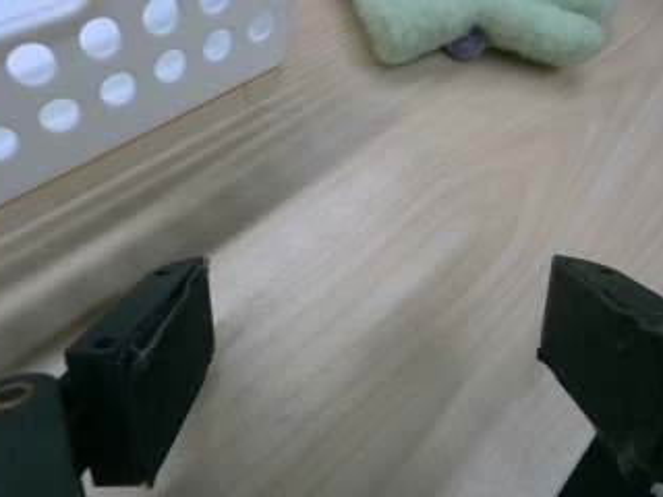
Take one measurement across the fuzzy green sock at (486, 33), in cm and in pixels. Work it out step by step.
True span ≈ 8.6 cm
Edges: (369, 33), (603, 33)
Apparent span = 603 − 369 = 234 px
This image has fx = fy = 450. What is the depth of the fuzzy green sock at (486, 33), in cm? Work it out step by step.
Depth = focal length × true span ÷ apparent span = 450 × 8.6 ÷ 234 = 16.5 cm
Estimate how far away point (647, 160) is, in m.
0.165
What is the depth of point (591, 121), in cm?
17.0
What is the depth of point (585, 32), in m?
0.162
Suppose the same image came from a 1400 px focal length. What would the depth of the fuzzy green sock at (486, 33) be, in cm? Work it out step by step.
Depth = focal length × true span ÷ apparent span = 1400 × 8.6 ÷ 234 = 51.5 cm
